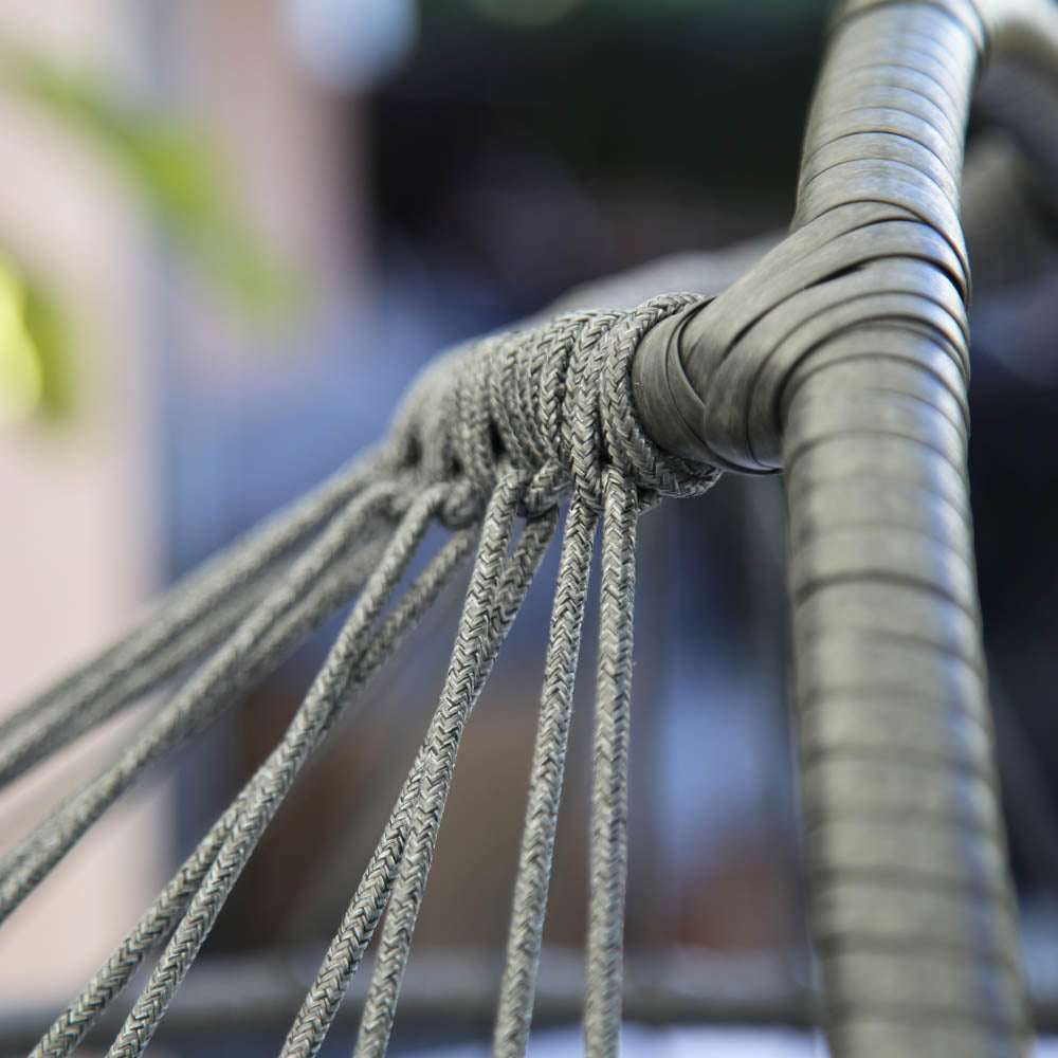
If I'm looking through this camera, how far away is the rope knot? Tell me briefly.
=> Its depth is about 303 mm.
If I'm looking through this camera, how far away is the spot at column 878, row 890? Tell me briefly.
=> Its depth is about 229 mm.
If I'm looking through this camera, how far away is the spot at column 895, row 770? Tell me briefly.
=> Its depth is about 231 mm.
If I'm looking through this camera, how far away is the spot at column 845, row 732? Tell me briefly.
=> Its depth is about 234 mm.
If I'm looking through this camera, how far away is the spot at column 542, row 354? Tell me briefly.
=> Its depth is about 307 mm.
